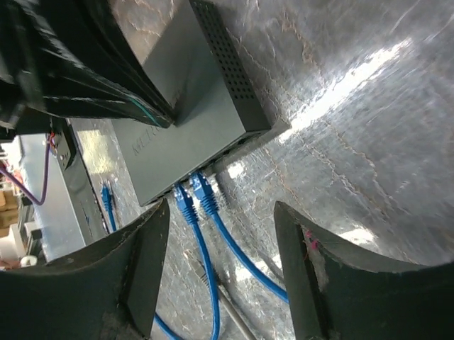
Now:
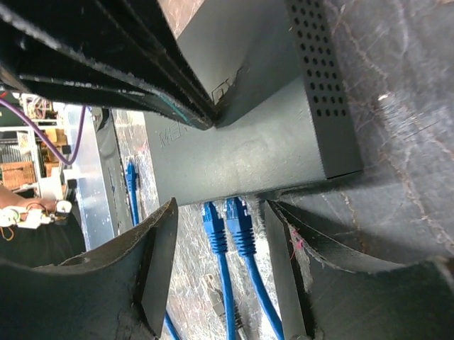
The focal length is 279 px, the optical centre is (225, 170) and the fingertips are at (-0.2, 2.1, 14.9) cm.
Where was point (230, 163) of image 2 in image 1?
[189, 145]
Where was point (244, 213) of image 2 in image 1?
[206, 183]
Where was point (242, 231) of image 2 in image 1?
[206, 195]
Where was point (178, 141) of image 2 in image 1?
[148, 145]
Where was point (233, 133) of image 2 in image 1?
[187, 124]
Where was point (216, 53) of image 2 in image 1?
[170, 76]
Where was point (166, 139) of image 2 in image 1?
[138, 147]
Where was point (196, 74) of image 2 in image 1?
[157, 88]
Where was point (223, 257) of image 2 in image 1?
[196, 225]
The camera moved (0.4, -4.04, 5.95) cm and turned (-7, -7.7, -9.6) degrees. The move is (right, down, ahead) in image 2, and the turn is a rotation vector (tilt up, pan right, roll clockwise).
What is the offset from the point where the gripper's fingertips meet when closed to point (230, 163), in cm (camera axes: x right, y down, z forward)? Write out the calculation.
In image 1: (189, 145)
Lens distortion: small
Corrected for the turn = (189, 145) rotated by (7, 7.7, 9.6) degrees = (234, 108)
Shift in y = 108 - 163 = -55 px
Pixels from centre = 108 - 170 = -62 px
Depth = (focal length * move down - pixels from centre * move ahead) / shift = (279 * (-4.04) - (-62) * 5.95) / (-55) = (-1127.16 - (-368.9)) / (-55) = -758.26 / (-55) = 13.8 cm
Right of the camera = (x - centre x) * depth / focal length = (230 - 225) * 13.8 / 279 = 0.2 cm
Down from the camera = (y - centre y) * depth / focal length = (163 - 170) * 13.8 / 279 = -0.3 cm
Offset = (right, down, depth) - fingertips = (0.2, -0.3, 13.8) - (-0.2, 2.1, 14.9) = (0.4, -2.4, -1.1) cm
Between the fingers? no
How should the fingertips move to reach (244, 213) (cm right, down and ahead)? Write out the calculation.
In image 1: (206, 183)
Lens distortion: small
Corrected for the turn = (206, 183) rotated by (7, 7.7, 9.6) degrees = (244, 149)
Shift in y = 149 - 213 = -64 px
Pixels from centre = 149 - 170 = -21 px
Depth = (focal length * move down - pixels from centre * move ahead) / shift = (279 * (-4.04) - (-21) * 5.95) / (-64) = (-1127.16 - (-124.95)) / (-64) = -1002.21 / (-64) = 15.7 cm
Right of the camera = (x - centre x) * depth / focal length = (244 - 225) * 15.7 / 279 = 1.1 cm
Down from the camera = (y - centre y) * depth / focal length = (213 - 170) * 15.7 / 279 = 2.4 cm
Offset = (right, down, depth) - fingertips = (1.1, 2.4, 15.7) - (-0.2, 2.1, 14.9) = (1.3, 0.3, 0.8) cm
Between the fingers? yes
